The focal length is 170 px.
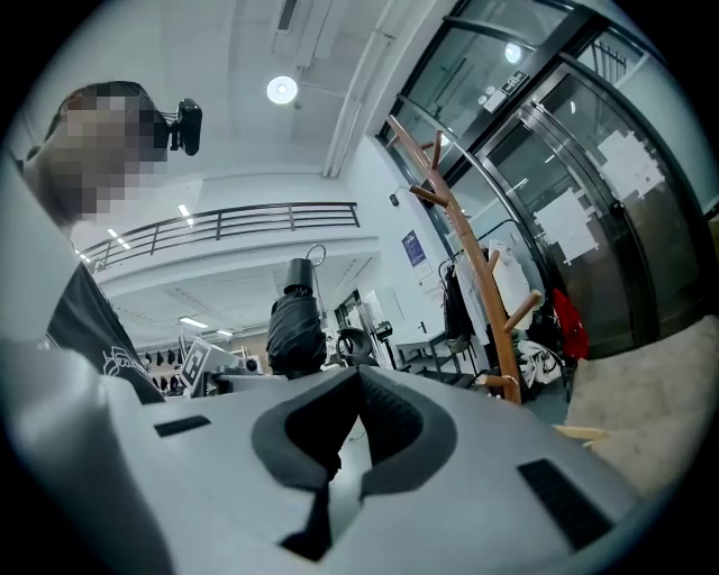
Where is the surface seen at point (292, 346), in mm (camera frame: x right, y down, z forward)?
(-65, 59, 153)

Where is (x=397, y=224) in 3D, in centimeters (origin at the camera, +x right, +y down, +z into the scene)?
(55.6, -92.9, 242.9)

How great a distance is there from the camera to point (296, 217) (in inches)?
110.92

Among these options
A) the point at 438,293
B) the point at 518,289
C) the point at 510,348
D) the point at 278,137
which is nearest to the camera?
the point at 510,348

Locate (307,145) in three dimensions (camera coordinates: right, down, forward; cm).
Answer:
(-119.0, -318.1, 310.6)

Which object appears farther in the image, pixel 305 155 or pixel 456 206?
pixel 305 155

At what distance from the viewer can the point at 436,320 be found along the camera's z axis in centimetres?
206.3

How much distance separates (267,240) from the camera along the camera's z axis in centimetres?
222.7

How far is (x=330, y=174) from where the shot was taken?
3.557 meters

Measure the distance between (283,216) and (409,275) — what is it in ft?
7.730

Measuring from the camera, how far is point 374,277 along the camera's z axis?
3.288 m

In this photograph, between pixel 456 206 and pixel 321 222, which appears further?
pixel 321 222

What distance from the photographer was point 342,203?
3251 mm

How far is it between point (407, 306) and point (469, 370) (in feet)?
4.078

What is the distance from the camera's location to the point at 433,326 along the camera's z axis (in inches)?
83.71

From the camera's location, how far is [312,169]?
3.417 metres

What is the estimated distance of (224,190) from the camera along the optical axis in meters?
2.522

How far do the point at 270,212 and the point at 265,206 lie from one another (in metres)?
0.167

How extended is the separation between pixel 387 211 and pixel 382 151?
120.1 centimetres

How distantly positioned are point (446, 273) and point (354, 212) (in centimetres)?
239.3

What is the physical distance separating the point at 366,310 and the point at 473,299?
190.5 centimetres

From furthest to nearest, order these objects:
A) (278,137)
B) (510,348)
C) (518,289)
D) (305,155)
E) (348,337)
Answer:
(305,155)
(278,137)
(518,289)
(348,337)
(510,348)
